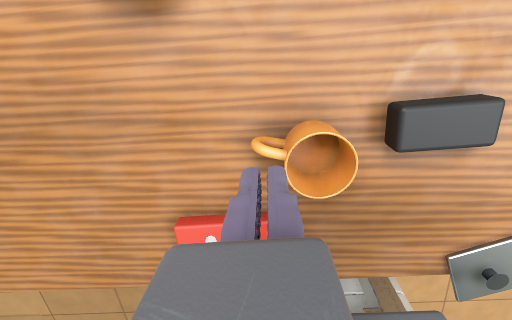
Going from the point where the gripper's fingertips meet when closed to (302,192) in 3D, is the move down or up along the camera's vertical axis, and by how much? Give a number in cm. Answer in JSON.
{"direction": "down", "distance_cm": 2.1}

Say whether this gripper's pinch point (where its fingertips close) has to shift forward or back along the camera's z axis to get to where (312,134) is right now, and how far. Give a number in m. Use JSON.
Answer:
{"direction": "forward", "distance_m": 0.070}

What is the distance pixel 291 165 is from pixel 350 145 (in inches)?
3.31

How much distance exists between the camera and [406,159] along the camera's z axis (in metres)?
0.31

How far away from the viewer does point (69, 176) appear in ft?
1.09

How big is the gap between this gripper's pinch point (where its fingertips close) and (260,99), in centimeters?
14.3

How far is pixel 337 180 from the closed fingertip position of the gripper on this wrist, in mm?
134

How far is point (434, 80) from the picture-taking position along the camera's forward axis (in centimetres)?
27.3

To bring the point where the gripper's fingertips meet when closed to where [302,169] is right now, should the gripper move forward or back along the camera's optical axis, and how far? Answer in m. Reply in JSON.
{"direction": "forward", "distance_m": 0.142}

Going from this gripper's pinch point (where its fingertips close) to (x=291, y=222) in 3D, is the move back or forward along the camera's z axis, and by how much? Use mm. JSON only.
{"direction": "back", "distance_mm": 62}

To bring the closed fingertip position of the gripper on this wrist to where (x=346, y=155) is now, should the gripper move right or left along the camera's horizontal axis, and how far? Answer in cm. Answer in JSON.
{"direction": "right", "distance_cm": 9.0}

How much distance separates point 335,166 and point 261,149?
9.6 centimetres

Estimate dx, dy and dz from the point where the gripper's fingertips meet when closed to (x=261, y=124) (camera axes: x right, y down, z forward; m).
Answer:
(0.001, -0.053, 0.130)

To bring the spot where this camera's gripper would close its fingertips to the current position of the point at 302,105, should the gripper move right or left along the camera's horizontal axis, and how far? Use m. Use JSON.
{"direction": "right", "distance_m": 0.046}

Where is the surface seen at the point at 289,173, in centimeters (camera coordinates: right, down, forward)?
(3.5, 1.4, 27.4)

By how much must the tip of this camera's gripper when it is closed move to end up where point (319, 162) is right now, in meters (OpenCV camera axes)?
(0.070, -0.009, 0.138)

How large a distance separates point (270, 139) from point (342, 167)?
3.28 inches

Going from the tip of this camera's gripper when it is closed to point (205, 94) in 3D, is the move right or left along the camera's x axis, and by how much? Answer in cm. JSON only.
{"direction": "left", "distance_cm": 6.1}

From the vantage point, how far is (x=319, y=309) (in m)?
0.04

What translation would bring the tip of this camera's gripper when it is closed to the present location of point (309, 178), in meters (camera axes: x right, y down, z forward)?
(0.056, 0.009, 0.130)
